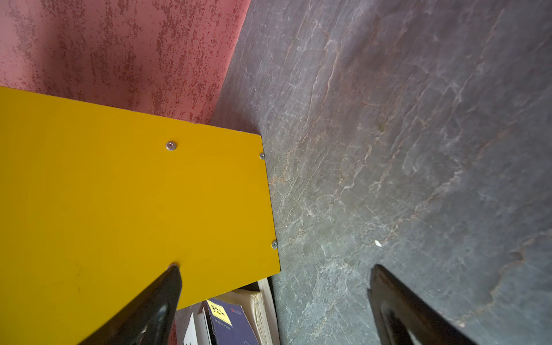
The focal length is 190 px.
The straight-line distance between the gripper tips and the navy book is 11.4 inches.
